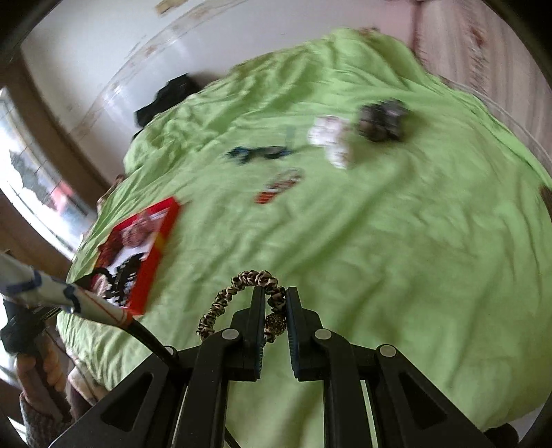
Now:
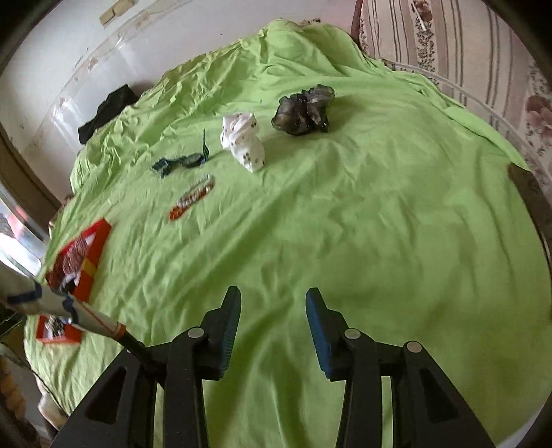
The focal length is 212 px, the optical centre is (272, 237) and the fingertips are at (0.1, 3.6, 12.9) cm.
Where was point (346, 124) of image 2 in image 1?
[415, 136]
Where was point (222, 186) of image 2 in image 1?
[312, 178]
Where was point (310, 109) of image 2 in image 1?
[388, 120]
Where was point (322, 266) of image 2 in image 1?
[410, 250]
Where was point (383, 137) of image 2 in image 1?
[447, 152]
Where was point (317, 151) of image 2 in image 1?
[395, 157]
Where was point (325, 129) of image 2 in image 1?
[399, 138]
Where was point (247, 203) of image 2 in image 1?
[339, 195]
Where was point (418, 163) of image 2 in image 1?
[474, 177]
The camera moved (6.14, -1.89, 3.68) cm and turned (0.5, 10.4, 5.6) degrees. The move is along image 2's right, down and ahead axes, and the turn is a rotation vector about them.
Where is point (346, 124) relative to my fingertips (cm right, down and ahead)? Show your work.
In image 1: (415, 136)
Lens distortion: too large to triangulate
Depth ≈ 26.2 cm
Right of the camera ≈ 10.7 cm
Down from the camera ≈ -16.3 cm
From the fingertips = (right, down, depth) − fingertips = (10.7, -16.3, 26.2) − (0.1, 3.6, 12.9) = (10.6, -19.9, 13.3) cm
If I closed now, would that point be between the fingertips? no
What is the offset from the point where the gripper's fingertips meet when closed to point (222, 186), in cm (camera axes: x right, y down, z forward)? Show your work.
In image 1: (312, 178)
Lens distortion: too large to triangulate
Depth ≈ 27.5 cm
Right of the camera ≈ -6.7 cm
Down from the camera ≈ -6.9 cm
From the fingertips = (right, down, depth) − fingertips = (-6.7, -6.9, 27.5) − (0.1, 3.6, 12.9) = (-6.8, -10.5, 14.6) cm
If I closed now, would that point be between the fingertips? no
